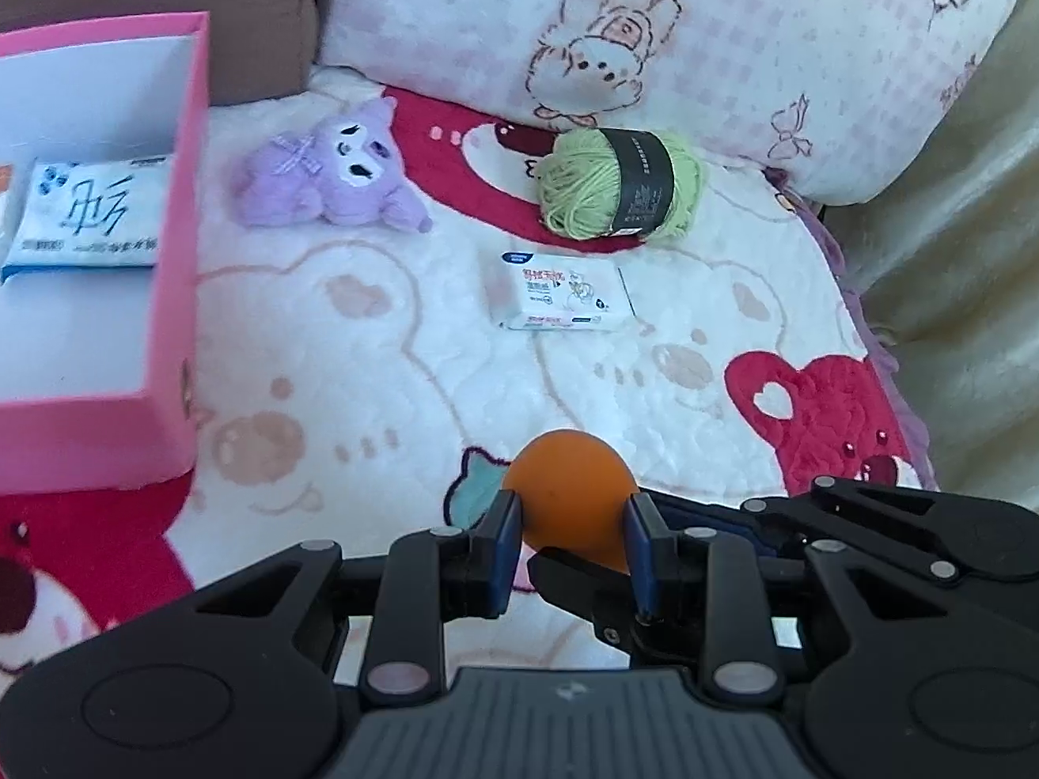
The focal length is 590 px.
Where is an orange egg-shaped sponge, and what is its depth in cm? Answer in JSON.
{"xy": [573, 482], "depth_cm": 15.3}
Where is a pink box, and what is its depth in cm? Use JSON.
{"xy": [63, 376], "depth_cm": 21.4}
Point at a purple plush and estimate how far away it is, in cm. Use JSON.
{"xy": [340, 172], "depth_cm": 29.9}
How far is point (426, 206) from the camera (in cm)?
35.3
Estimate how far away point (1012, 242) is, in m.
0.62
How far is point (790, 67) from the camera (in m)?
0.44
